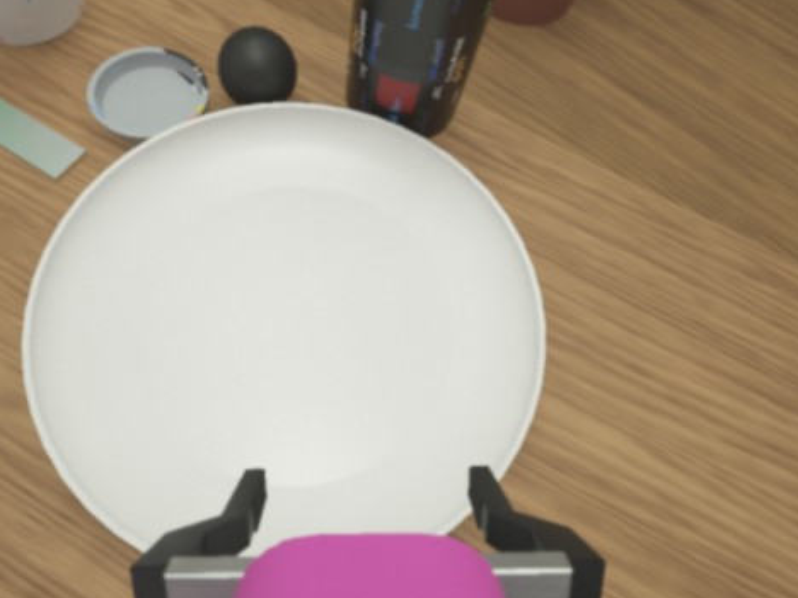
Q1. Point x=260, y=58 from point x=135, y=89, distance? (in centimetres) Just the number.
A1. 8

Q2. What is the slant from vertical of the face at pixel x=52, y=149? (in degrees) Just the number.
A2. 90

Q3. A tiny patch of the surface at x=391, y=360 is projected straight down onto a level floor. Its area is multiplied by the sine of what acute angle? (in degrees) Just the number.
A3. 90

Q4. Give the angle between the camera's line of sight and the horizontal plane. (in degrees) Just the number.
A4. 65

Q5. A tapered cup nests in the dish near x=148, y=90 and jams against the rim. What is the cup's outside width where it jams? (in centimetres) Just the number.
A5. 6

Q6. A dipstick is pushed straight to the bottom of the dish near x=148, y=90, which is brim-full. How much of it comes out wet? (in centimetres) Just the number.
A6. 1

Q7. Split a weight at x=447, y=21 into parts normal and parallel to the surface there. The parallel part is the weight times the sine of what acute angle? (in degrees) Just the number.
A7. 90

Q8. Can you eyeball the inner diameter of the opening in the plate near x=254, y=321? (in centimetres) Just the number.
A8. 22

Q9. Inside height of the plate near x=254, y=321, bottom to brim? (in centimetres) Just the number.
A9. 2

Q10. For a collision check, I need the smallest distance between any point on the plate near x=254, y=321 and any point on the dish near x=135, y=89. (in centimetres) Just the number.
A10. 1

